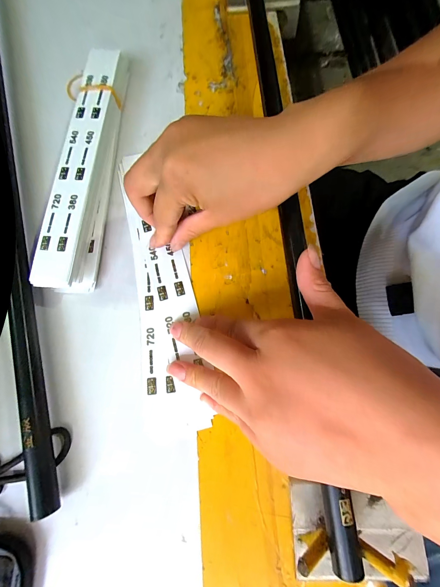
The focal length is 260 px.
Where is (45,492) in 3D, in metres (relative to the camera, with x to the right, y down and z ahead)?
(-0.113, 0.129, 0.169)

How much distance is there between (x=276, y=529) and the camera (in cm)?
17.4

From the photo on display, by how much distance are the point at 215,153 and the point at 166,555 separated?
0.26 meters

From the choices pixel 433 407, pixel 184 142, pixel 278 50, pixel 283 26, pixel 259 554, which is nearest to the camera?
pixel 433 407

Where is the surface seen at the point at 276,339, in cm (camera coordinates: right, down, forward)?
(3.0, 2.4, 13.7)

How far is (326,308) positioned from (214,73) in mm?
280

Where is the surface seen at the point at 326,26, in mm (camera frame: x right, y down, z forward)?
(427, -1068, 1037)

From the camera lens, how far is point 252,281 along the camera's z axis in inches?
8.62

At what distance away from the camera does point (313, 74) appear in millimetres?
1154

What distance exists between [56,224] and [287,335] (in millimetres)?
201

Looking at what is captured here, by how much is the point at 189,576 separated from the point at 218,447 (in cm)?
7.8

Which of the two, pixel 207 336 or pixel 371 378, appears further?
pixel 207 336

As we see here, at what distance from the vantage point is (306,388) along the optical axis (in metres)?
0.12

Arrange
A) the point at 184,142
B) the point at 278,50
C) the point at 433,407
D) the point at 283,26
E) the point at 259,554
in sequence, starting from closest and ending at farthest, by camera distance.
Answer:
the point at 433,407 < the point at 184,142 < the point at 259,554 < the point at 278,50 < the point at 283,26

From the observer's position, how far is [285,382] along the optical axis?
12.6 centimetres

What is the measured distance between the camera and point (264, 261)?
0.732ft

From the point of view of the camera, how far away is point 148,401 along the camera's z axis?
0.20 metres

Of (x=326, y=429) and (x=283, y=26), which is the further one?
(x=283, y=26)

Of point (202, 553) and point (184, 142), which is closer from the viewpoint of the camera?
point (184, 142)

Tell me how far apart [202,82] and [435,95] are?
0.21 m

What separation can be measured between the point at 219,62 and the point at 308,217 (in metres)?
0.20

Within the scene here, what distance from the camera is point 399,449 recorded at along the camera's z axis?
0.10m

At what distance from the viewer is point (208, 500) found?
180 millimetres
